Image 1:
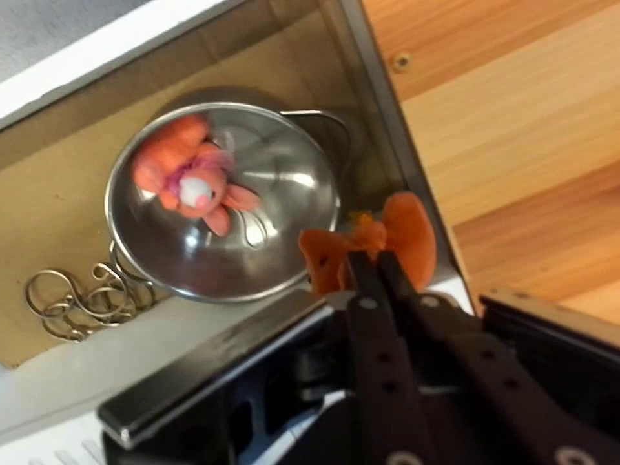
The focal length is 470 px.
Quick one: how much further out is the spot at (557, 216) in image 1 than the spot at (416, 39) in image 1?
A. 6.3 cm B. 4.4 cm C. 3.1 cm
C

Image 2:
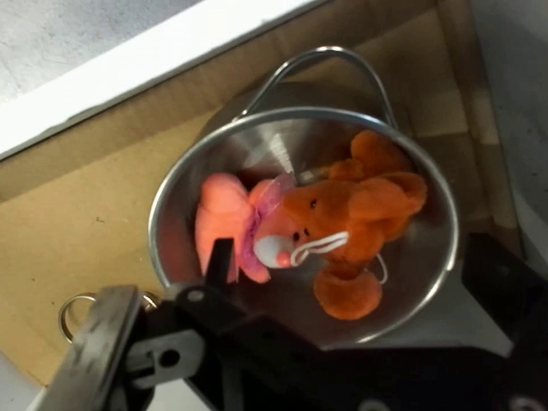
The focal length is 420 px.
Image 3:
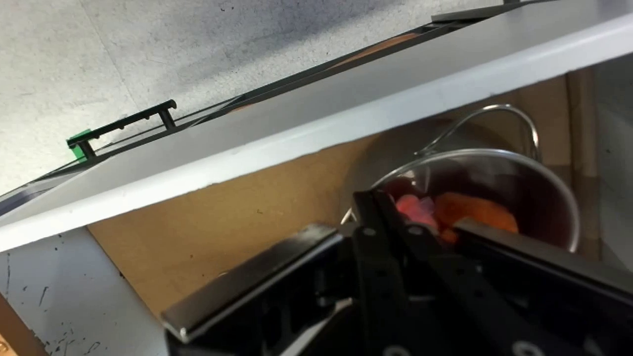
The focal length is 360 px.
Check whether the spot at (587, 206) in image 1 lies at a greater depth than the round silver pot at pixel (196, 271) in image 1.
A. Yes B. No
B

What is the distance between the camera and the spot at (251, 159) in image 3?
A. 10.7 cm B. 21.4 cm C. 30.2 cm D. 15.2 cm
D

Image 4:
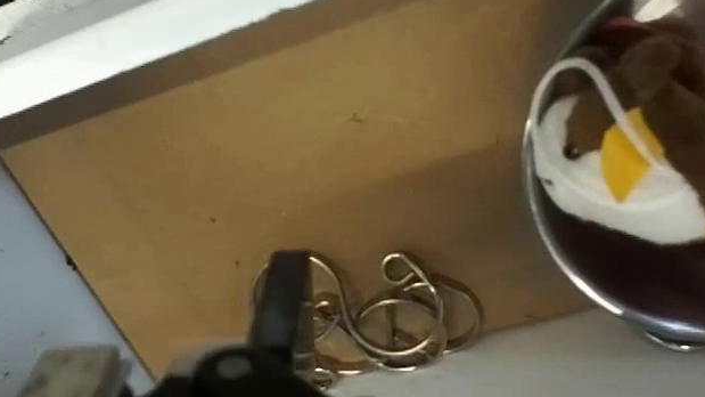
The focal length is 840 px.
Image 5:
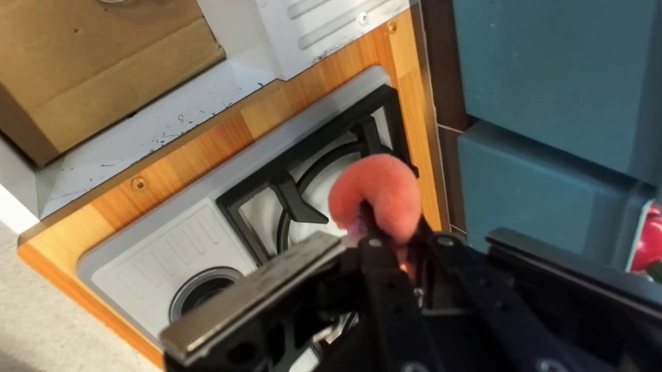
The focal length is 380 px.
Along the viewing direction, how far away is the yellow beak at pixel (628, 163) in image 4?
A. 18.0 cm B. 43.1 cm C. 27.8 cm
A

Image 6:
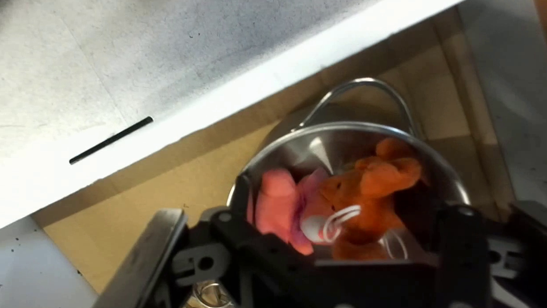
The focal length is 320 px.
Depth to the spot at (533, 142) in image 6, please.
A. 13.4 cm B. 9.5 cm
A

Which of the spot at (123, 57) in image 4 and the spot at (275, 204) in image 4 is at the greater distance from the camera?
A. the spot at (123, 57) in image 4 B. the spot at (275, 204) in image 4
B

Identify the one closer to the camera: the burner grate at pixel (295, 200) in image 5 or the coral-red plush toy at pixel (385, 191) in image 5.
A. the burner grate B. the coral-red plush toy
B

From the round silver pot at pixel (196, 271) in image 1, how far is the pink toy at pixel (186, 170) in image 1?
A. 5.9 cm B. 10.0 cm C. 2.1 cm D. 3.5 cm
A

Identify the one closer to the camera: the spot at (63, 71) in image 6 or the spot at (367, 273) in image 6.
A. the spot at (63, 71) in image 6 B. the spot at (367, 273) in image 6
B

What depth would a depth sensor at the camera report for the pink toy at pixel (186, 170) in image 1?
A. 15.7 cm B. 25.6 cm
B

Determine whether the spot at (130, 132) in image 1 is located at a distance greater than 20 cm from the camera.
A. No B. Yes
B

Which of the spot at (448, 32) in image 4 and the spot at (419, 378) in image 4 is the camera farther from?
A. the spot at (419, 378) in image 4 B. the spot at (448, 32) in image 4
A

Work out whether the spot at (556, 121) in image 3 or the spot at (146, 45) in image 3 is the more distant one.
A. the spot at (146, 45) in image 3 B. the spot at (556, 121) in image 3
A

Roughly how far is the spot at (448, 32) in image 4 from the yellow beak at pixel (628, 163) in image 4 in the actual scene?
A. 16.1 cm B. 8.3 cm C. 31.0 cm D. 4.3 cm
B

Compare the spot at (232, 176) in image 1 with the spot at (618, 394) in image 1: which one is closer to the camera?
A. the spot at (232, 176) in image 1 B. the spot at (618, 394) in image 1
B

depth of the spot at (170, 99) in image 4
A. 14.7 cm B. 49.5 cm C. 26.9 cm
C

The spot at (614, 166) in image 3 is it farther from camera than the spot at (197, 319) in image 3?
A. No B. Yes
B

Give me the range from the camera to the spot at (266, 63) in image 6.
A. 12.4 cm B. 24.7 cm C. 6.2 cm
A

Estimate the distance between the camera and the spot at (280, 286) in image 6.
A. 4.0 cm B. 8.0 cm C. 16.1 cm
B

